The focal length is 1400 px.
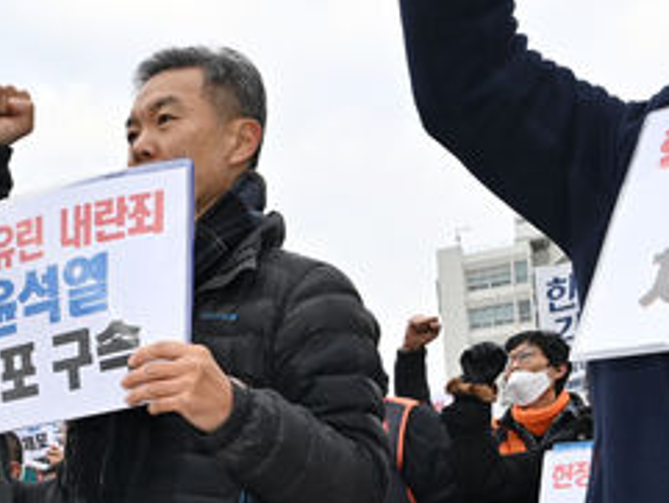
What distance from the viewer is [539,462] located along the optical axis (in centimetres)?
550

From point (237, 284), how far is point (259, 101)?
458 mm

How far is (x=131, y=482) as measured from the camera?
267 centimetres

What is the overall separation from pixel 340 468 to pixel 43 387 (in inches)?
23.3

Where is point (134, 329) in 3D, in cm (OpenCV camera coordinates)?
(-36, 14, 255)

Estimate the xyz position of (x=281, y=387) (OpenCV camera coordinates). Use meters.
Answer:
(-0.10, 0.27, 2.76)

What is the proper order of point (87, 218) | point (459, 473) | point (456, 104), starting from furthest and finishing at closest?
point (459, 473)
point (87, 218)
point (456, 104)

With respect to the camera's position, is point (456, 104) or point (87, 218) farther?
point (87, 218)

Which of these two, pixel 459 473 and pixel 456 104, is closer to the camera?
pixel 456 104

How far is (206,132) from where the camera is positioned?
9.79 ft

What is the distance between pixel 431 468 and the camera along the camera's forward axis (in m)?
5.12

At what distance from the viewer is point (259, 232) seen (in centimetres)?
291

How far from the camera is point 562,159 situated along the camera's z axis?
6.42 ft

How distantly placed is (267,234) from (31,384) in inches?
23.3

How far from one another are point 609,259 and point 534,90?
37 cm

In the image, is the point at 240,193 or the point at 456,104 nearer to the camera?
the point at 456,104

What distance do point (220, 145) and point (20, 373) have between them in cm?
65

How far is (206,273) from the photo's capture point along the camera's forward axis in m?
2.86

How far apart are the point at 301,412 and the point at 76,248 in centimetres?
56

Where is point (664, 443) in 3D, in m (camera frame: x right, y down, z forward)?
(0.39, 0.23, 1.64)

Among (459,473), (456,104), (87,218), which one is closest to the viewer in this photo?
(456,104)

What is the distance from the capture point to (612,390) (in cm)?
176

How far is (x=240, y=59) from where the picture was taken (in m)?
3.10
